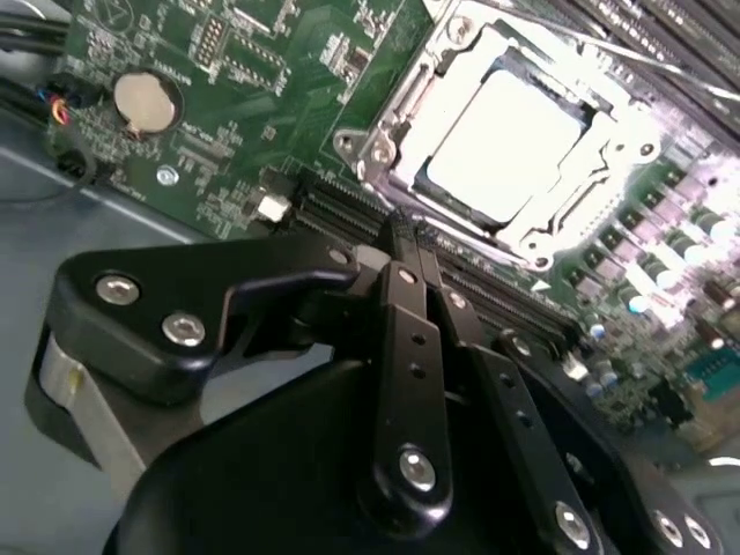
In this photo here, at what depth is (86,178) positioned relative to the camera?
0.517 feet

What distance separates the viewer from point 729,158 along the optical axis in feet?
0.547

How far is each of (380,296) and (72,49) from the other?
0.138 meters

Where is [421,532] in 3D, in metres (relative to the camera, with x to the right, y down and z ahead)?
(0.007, 0.033, 0.059)

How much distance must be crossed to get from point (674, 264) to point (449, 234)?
9.5 centimetres

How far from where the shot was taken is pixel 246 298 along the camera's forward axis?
8.9 cm

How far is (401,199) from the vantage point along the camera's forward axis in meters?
0.174

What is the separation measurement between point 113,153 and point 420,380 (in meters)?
0.152

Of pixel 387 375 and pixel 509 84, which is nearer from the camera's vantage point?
pixel 387 375

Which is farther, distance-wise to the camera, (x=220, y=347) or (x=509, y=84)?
(x=509, y=84)

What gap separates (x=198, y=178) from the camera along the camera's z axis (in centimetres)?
17.5

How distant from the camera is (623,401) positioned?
23.5 centimetres

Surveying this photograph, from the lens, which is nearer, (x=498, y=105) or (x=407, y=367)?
(x=407, y=367)

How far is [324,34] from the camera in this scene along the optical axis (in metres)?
0.148

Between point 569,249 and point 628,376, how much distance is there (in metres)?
0.085

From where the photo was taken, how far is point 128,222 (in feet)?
0.566

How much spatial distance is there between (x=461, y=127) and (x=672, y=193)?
8.7 cm

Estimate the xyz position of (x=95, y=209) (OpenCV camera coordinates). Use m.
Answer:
(-0.101, -0.024, 0.169)

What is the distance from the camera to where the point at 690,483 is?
189 millimetres

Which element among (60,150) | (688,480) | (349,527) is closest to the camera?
(349,527)

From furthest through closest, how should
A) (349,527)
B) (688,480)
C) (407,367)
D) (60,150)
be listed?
(688,480), (60,150), (407,367), (349,527)

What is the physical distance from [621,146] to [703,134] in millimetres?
32

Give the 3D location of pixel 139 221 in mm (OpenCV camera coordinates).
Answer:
(-88, -21, 175)
